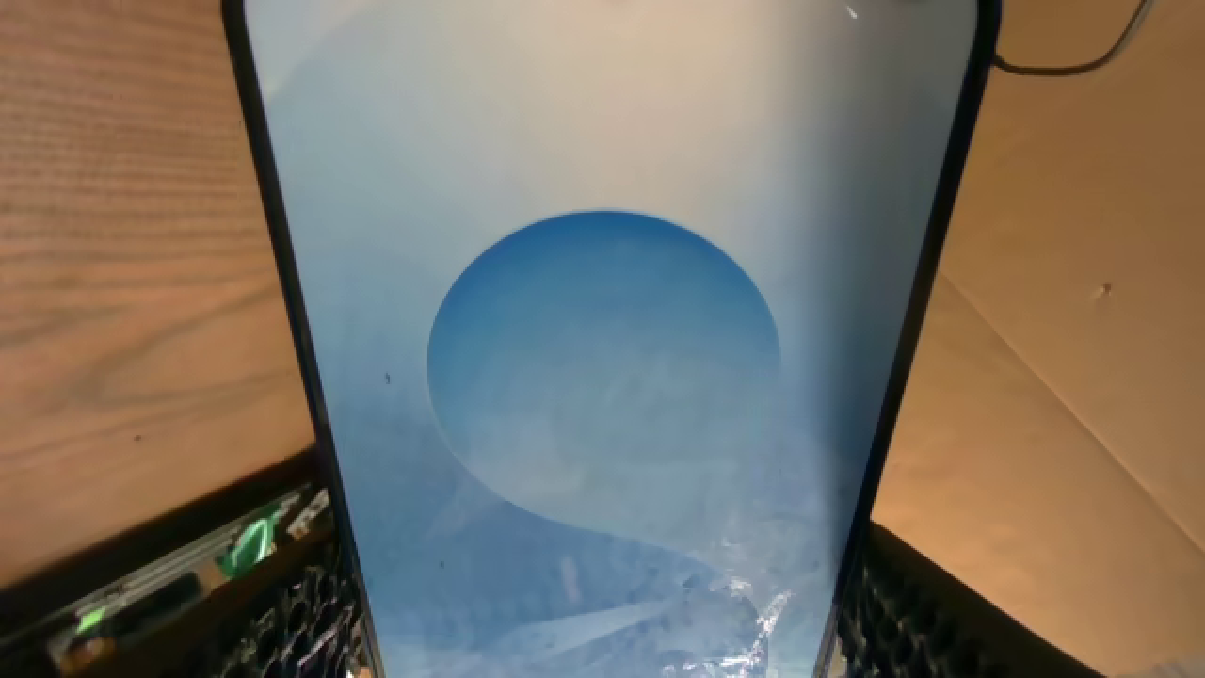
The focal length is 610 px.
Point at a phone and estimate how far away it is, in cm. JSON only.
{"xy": [609, 194], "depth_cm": 6.6}
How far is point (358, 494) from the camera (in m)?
0.08
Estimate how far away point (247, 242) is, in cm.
18.9
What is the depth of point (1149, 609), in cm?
73.9
